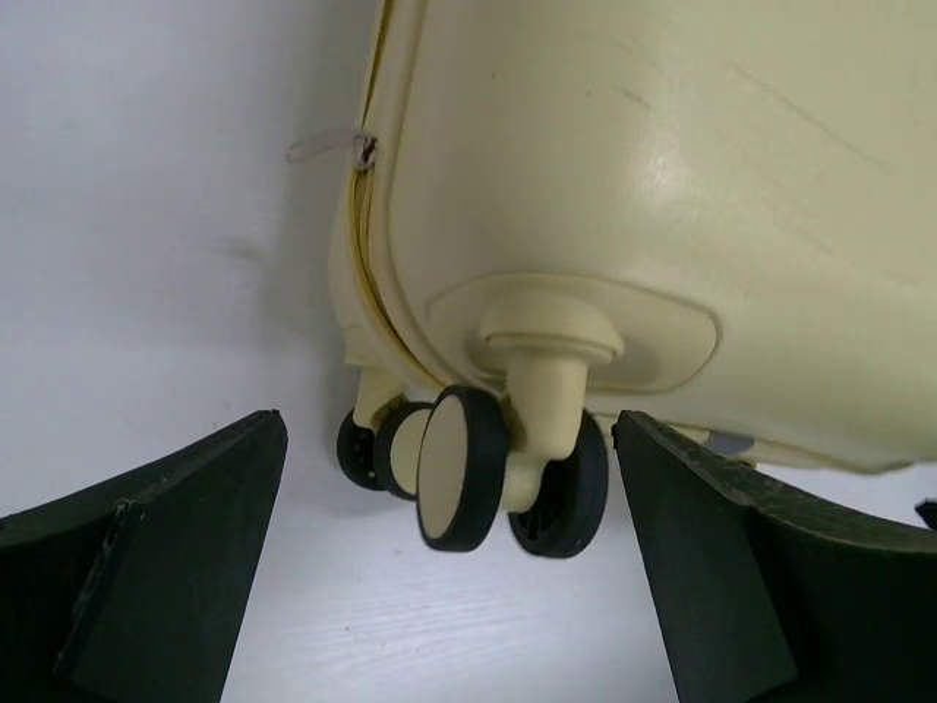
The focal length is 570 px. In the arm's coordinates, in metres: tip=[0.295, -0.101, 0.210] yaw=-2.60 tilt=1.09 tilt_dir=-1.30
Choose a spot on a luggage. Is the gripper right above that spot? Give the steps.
Luggage: pixel (649, 205)
Spot straight below the gripper: (450, 422)
Error right in the picture ~ 0.039 m
Error up in the picture ~ 0.053 m
Picture right, in the arm's axes = (cos(yaw), sin(yaw)) = (cos(-2.60), sin(-2.60)) = (-0.857, -0.516)
Picture up, in the arm's axes = (-sin(yaw), cos(yaw)) = (0.516, -0.857)
Move = error right * picture right + error up * picture up = 0.039 * (-0.857, -0.516) + 0.053 * (0.516, -0.857) = (-0.006, -0.066) m
Goal = tip + move = (0.295, -0.101) + (-0.006, -0.066) = (0.289, -0.167) m
Length of the move = sqrt((-0.006)**2 + (-0.066)**2) = 0.066 m
Lined up (within 0.02 m)? 0.066 >= 0.02, so no
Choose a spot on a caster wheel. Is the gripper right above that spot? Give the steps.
Caster wheel: pixel (466, 438)
Spot straight below the gripper: (450, 422)
Error right in the picture ~ 0.002 m
Error up in the picture ~ -0.005 m
Picture right, in the arm's axes = (cos(yaw), sin(yaw)) = (cos(-2.60), sin(-2.60)) = (-0.857, -0.516)
Picture up, in the arm's axes = (-sin(yaw), cos(yaw)) = (0.516, -0.857)
Move = error right * picture right + error up * picture up = 0.002 * (-0.857, -0.516) + (-0.005) * (0.516, -0.857) = (-0.004, 0.003) m
Goal = tip + move = (0.295, -0.101) + (-0.004, 0.003) = (0.291, -0.098) m
Length of the move = sqrt((-0.004)**2 + 0.003**2) = 0.005 m
Lined up (within 0.02 m)? 0.005 < 0.02, so yes
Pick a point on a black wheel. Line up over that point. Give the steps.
Black wheel: pixel (356, 440)
Spot straight below the gripper: (450, 422)
Error right in the picture ~ 0.023 m (measured in the arm's xy plane; from this camera angle, the point appears left of the landing spot)
Error up in the picture ~ -0.006 m
Picture right, in the arm's axes = (cos(yaw), sin(yaw)) = (cos(-2.60), sin(-2.60)) = (-0.857, -0.516)
Picture up, in the arm's axes = (-sin(yaw), cos(yaw)) = (0.516, -0.857)
Move = error right * picture right + error up * picture up = 0.023 * (-0.857, -0.516) + (-0.006) * (0.516, -0.857) = (-0.023, -0.007) m
Goal = tip + move = (0.295, -0.101) + (-0.023, -0.007) = (0.272, -0.108) m
Length of the move = sqrt((-0.023)**2 + (-0.007)**2) = 0.024 m
Lined up before the move (within 0.02 m)? 0.024 >= 0.02, so no
